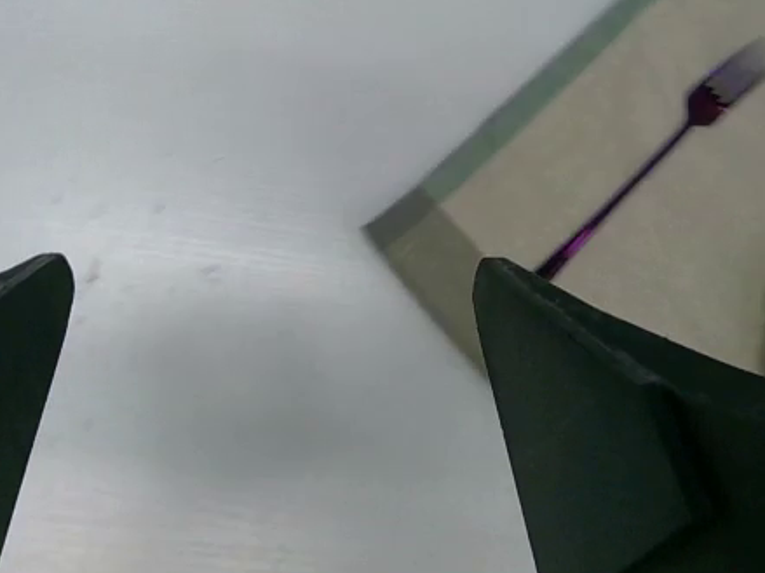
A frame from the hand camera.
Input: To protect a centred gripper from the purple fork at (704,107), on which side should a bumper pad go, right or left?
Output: right
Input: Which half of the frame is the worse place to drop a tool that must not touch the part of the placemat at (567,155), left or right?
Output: right
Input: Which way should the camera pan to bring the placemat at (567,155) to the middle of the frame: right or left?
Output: right
